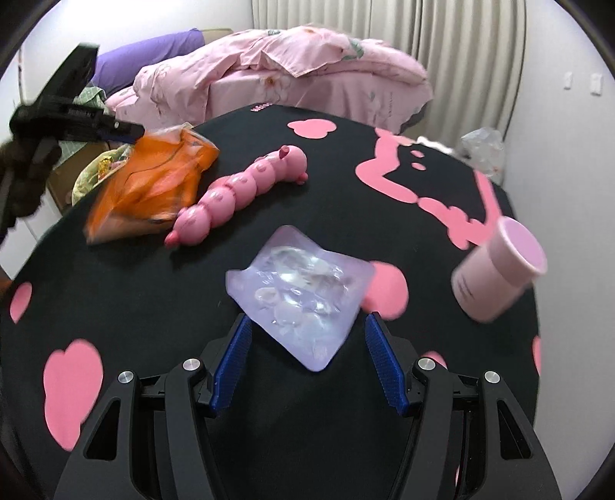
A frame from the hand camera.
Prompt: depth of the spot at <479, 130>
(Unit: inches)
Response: Depth: 46.5 in.

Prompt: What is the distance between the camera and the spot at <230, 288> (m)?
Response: It's about 0.141 m away.

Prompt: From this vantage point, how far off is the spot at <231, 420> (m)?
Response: I'd estimate 0.096 m.

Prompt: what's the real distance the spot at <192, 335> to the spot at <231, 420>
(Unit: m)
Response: Straight line: 0.054 m.

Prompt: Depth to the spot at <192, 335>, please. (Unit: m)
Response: Maybe 0.122 m.

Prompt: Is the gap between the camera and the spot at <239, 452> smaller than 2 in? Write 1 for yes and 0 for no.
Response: 0

